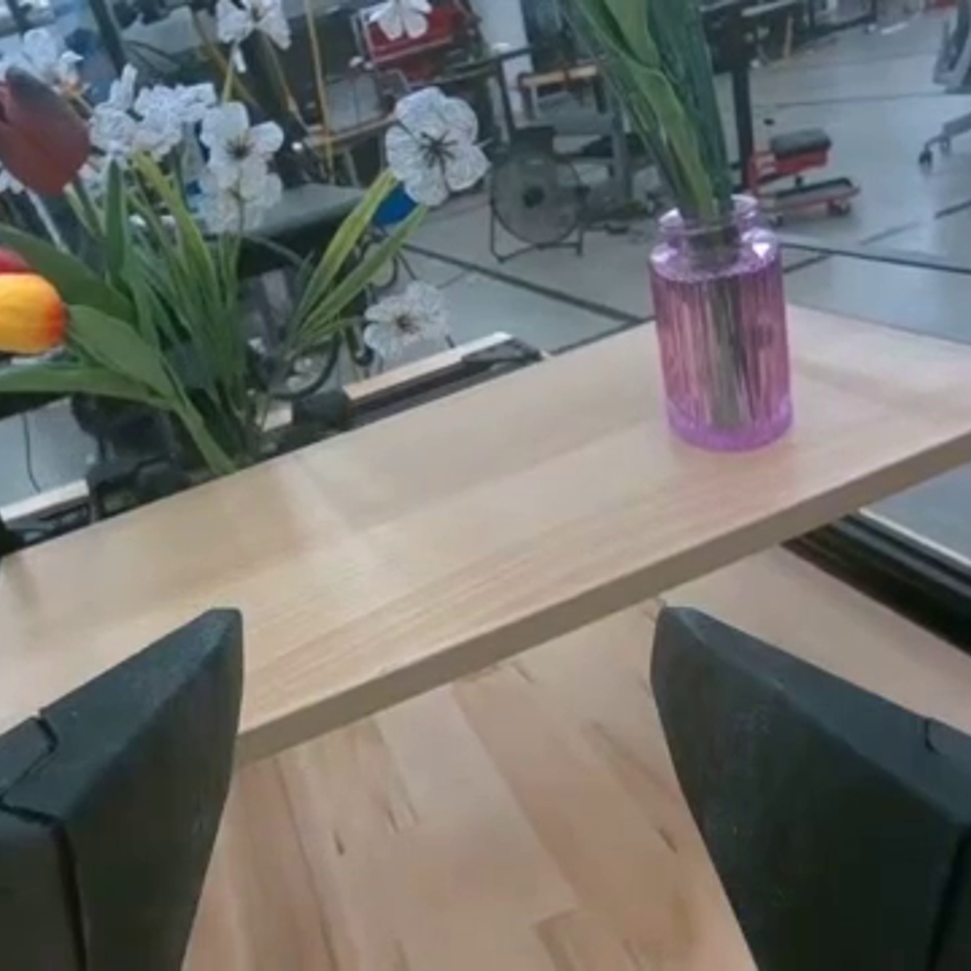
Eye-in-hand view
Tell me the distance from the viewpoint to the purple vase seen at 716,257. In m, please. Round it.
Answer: 0.30 meters
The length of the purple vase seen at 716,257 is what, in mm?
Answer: 81 millimeters
